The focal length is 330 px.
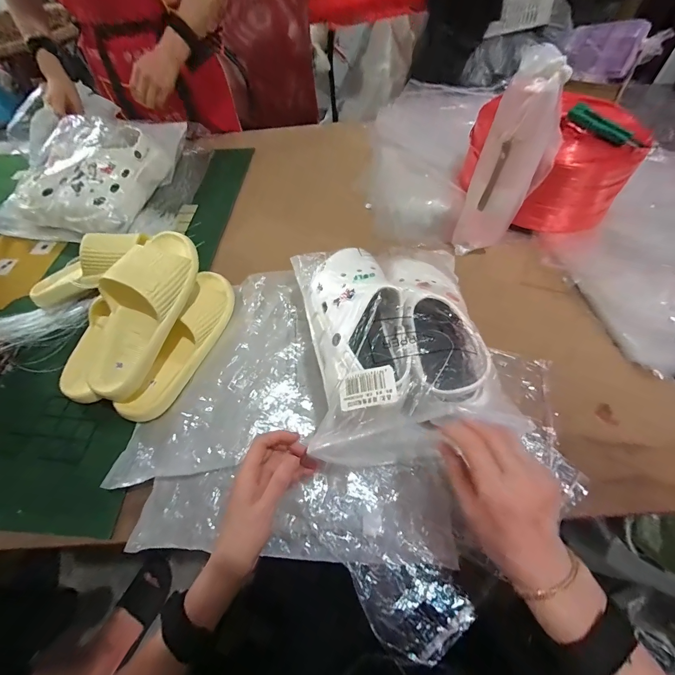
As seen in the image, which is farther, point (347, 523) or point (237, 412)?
point (237, 412)

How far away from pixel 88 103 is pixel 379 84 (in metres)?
1.514

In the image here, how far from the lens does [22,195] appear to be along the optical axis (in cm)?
65.4

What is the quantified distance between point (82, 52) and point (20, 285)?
55.7 centimetres

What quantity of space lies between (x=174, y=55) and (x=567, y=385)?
0.947m

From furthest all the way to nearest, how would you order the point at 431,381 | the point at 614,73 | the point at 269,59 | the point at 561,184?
the point at 614,73
the point at 269,59
the point at 561,184
the point at 431,381

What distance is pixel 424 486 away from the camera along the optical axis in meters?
0.376

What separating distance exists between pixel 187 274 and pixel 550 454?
52.8 centimetres

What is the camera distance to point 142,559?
2.824 feet

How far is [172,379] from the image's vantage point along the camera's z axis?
1.564 ft

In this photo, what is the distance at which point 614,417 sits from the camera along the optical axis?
1.364 feet

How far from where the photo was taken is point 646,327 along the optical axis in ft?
1.435

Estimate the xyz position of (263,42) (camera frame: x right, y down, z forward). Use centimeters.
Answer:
(-27.7, -111.2, 122.9)

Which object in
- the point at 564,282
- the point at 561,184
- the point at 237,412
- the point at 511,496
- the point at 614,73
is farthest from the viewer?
the point at 614,73

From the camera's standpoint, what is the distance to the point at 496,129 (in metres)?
0.447

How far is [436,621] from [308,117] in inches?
61.52

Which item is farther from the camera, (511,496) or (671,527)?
(671,527)

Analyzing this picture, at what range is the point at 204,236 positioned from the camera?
0.659 m

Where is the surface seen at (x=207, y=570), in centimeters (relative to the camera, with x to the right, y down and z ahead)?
(-12.2, 21.8, 30.5)

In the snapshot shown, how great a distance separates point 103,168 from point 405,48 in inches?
65.34

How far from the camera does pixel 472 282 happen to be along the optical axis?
56.6 cm

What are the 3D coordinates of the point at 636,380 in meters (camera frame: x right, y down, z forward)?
(0.391, 0.056, 0.427)

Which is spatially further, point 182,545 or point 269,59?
point 269,59
